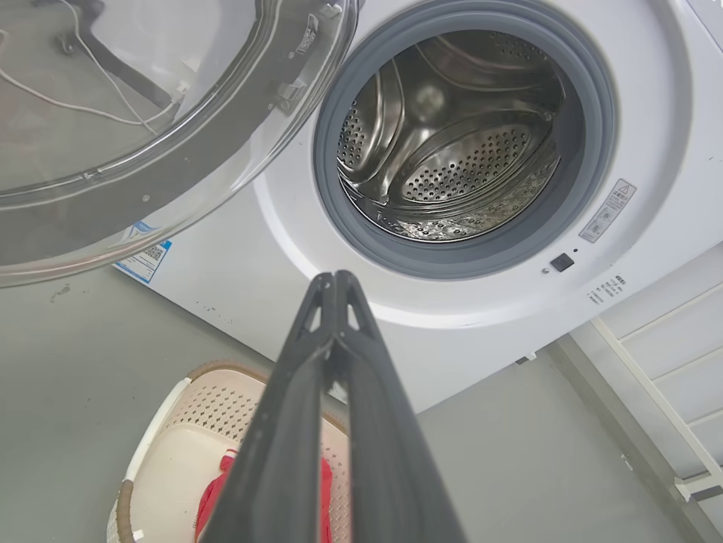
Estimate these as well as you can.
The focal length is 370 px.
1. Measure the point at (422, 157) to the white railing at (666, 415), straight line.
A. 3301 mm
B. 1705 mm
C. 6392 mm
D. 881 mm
B
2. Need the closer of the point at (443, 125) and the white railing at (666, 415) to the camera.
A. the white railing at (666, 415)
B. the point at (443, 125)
B
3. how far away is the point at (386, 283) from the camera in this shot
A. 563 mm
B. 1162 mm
A
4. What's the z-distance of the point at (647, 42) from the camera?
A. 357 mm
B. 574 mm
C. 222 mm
A
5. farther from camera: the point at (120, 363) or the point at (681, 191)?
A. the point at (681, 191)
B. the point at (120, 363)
B
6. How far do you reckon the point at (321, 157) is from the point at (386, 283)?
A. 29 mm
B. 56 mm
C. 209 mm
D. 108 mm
C
